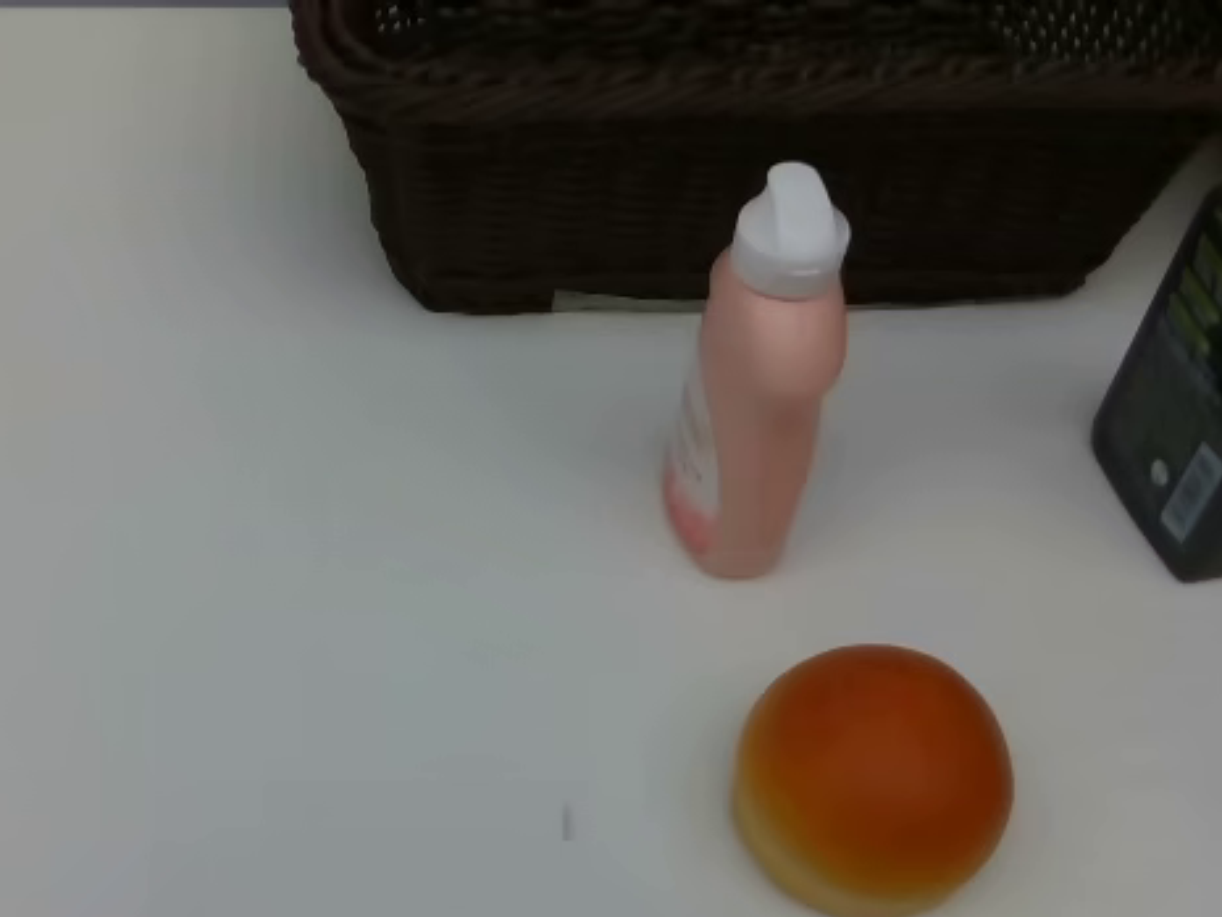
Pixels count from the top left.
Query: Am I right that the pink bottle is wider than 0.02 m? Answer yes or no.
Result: Yes.
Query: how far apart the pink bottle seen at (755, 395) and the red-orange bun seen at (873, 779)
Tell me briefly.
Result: Close to 0.105 m.
